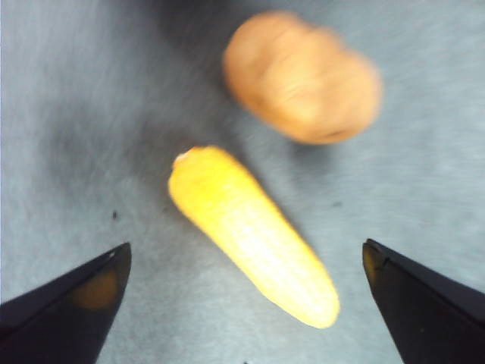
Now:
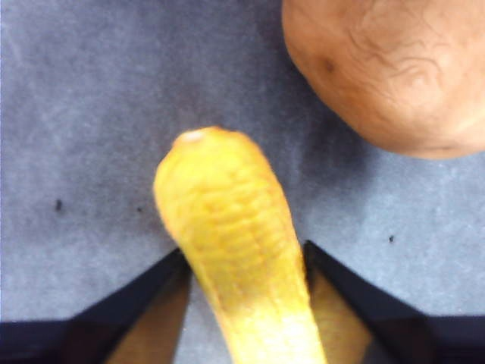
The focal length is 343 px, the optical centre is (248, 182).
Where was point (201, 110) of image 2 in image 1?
[192, 142]
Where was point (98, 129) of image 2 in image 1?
[132, 165]
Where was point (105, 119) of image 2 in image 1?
[135, 158]
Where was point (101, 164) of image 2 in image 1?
[136, 186]
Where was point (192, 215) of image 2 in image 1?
[198, 197]
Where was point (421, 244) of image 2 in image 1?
[359, 206]
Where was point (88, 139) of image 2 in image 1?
[126, 172]
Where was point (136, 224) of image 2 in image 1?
[163, 221]
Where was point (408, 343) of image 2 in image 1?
on the gripper
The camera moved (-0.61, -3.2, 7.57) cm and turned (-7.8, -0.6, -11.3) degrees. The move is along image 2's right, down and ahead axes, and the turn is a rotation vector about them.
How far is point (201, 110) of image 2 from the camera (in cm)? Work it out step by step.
In image 1: (192, 142)
Lens distortion: small
With the camera's turn undone = (192, 142) rotated by (7.8, 0.6, 11.3) degrees = (208, 84)
Disparity in y = 84 − 110 = -26 px
Pixels from centre = 84 − 182 = -98 px
Depth = (focal length × move down − pixels from centre × move ahead) ÷ disparity = (343 × (-3.2) − (-98) × 7.57) ÷ (-26) = (-1097.6 − (-741.86)) ÷ (-26) = -355.74 ÷ (-26) = 13.7 cm
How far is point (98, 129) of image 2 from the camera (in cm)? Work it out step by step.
In image 1: (132, 165)
Lens distortion: small
With the camera's turn undone = (132, 165) rotated by (7.8, 0.6, 11.3) degrees = (144, 95)
Disparity in x = 144 − 98 = 46 px
Pixels from centre = 144 − 248 = -104 px
Depth = (focal length × move right − pixels from centre × move ahead) ÷ disparity = (343 × (-0.61) − (-104) × 7.57) ÷ 46 = (-209.23 − (-787.28)) ÷ 46 = 578.05 ÷ 46 = 12.6 cm
